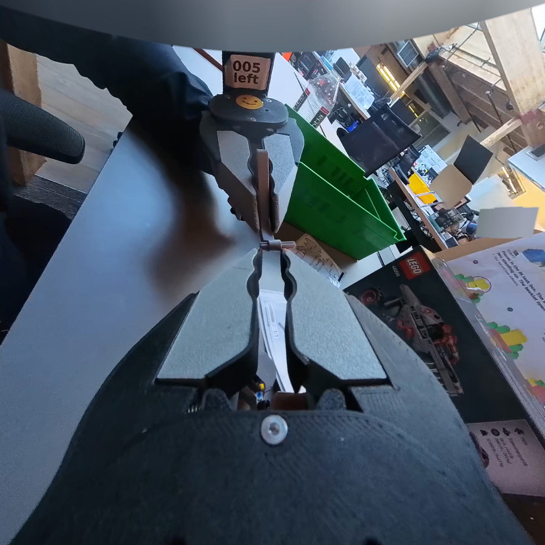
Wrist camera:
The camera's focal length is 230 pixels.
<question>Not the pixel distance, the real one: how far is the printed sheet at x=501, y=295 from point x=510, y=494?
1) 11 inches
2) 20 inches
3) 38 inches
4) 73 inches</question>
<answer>1)</answer>
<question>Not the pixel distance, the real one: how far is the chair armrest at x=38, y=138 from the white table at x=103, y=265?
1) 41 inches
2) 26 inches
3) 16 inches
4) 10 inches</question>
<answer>4)</answer>
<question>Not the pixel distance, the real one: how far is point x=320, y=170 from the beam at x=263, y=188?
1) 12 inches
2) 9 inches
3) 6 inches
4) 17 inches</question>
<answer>4)</answer>
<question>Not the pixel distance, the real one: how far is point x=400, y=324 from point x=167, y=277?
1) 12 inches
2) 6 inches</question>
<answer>1)</answer>
